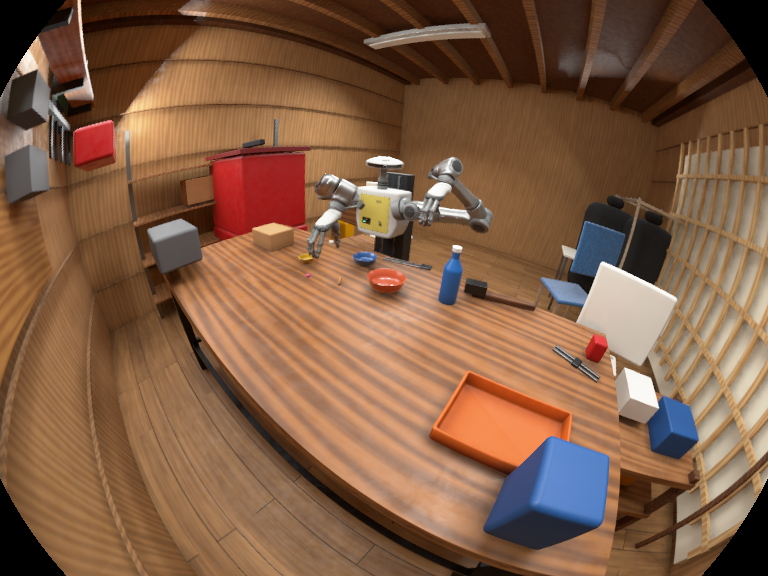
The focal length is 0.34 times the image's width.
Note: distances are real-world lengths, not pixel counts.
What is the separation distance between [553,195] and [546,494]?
4.316 m

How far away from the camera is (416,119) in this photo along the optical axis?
4091mm

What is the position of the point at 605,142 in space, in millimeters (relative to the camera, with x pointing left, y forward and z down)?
(-3341, 2425, -2194)

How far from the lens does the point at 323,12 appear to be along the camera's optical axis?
1374 millimetres

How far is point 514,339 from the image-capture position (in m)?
0.775

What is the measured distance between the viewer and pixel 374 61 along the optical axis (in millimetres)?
2736

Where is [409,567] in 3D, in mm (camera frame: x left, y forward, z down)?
(-105, 608, 1149)

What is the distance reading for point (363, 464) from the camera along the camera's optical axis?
40.9cm

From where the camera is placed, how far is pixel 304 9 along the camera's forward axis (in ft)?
4.565

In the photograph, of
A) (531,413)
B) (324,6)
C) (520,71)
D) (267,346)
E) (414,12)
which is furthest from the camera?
(520,71)

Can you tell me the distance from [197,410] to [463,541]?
1591 mm

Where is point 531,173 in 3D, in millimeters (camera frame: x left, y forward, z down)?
(-2349, 3374, -1824)

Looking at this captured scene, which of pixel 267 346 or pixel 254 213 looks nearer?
pixel 267 346

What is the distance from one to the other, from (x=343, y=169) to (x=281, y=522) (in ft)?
13.111

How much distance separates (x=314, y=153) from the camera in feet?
9.945

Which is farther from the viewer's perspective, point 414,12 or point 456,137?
point 456,137

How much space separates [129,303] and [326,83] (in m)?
3.512

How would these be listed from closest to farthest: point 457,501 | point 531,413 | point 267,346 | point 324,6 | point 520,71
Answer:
point 457,501 < point 531,413 < point 267,346 < point 324,6 < point 520,71

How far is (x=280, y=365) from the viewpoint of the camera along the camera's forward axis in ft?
2.023

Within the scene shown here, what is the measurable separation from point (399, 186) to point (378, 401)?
131.0cm

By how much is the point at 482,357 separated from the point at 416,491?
0.437 metres

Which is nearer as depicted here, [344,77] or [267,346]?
[267,346]

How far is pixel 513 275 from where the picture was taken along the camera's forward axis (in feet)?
10.795
